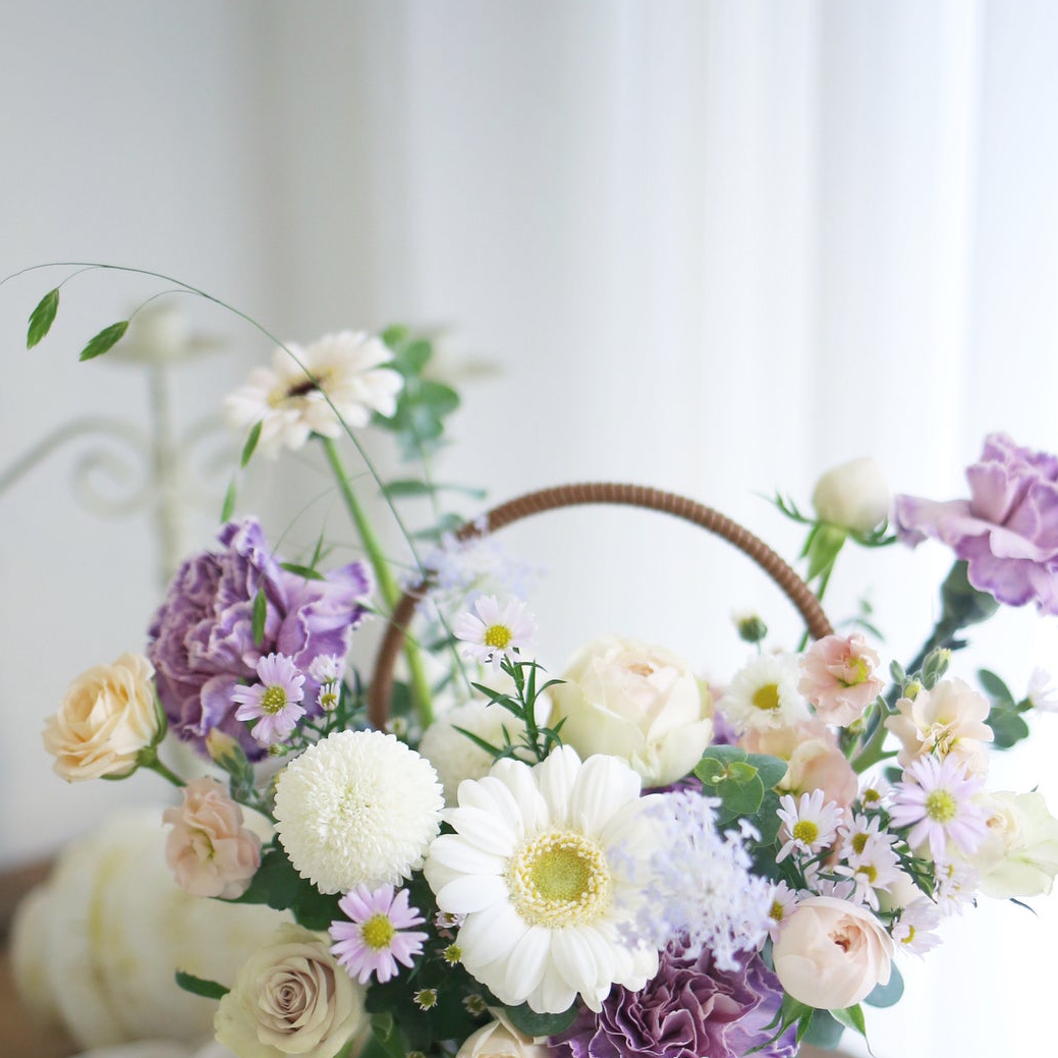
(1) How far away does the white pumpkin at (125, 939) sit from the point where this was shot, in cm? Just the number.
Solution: 88.5
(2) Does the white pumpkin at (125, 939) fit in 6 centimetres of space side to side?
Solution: no
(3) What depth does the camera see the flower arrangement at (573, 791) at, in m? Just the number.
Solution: 0.555
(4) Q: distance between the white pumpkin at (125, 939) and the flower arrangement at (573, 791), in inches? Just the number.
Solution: 15.6
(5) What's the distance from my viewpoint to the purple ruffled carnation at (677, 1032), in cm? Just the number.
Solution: 56.1
